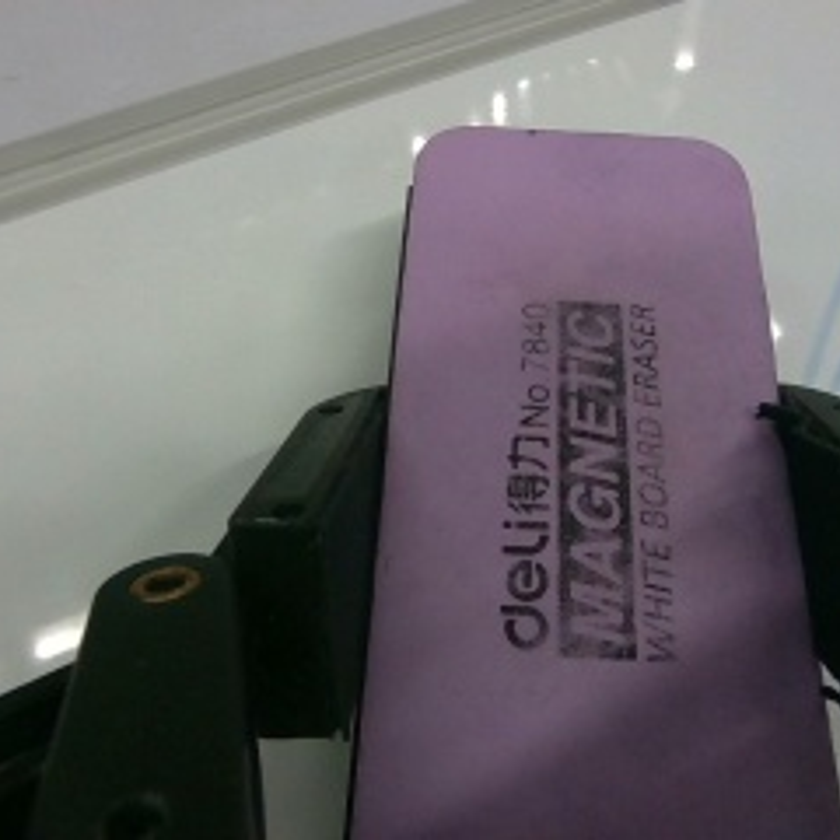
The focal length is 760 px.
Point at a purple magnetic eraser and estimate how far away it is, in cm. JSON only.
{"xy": [593, 691], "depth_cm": 7.4}
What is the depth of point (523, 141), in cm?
10.0
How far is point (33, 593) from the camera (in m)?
0.109
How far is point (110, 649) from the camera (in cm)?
5.7
